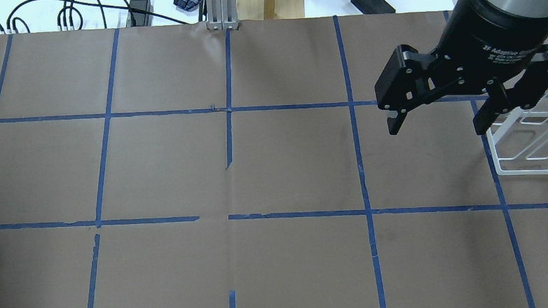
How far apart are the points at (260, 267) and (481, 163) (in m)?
0.455
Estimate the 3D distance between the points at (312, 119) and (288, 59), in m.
0.163
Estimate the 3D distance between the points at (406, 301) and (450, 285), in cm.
7.9
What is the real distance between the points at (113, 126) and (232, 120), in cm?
24.0
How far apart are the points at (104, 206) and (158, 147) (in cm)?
15.8
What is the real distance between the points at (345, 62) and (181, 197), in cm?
44.8
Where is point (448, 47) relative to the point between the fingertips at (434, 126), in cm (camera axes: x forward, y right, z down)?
-11.3, -3.8, -4.3
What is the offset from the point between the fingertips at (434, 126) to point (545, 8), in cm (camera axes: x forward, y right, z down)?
-17.9, -0.1, -4.7
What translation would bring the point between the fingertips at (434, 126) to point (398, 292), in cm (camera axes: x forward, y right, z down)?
28.7, 6.6, 21.8
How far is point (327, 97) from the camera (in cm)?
98.0
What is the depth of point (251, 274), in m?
0.836
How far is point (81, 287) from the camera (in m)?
0.841
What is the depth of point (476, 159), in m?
0.903
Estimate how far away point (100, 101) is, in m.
1.005
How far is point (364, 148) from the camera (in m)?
0.934
